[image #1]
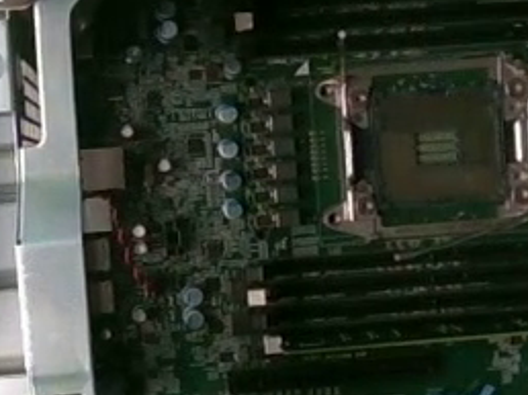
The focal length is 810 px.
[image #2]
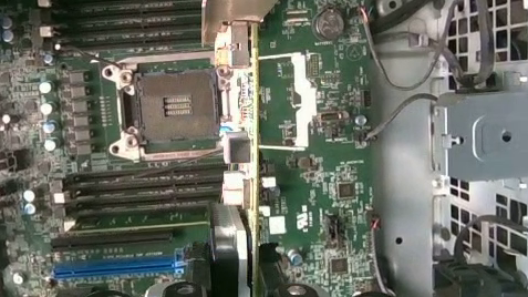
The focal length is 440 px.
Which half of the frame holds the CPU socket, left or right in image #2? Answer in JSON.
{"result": "left"}
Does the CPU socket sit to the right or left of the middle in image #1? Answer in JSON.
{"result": "right"}
